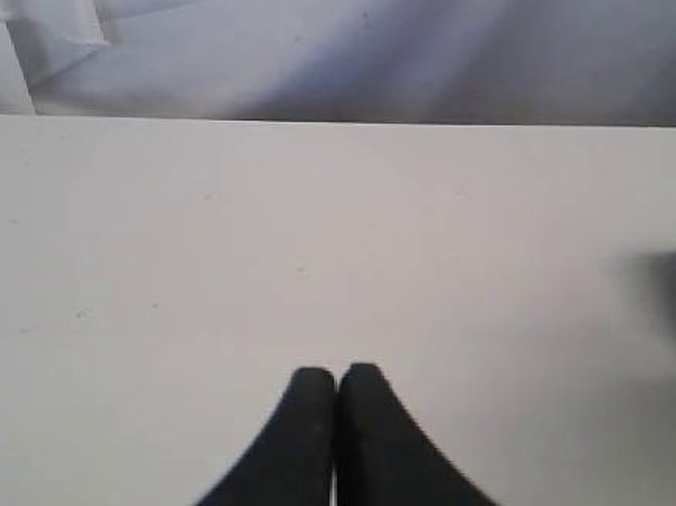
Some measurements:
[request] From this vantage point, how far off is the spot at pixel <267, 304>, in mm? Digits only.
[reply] 458
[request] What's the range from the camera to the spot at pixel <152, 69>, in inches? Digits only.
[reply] 32.9
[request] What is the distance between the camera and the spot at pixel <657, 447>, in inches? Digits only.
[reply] 14.5
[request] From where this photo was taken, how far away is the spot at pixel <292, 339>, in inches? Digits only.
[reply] 17.0
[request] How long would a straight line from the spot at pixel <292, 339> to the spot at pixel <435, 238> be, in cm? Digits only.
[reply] 14.2
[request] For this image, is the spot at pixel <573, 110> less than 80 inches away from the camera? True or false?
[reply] true
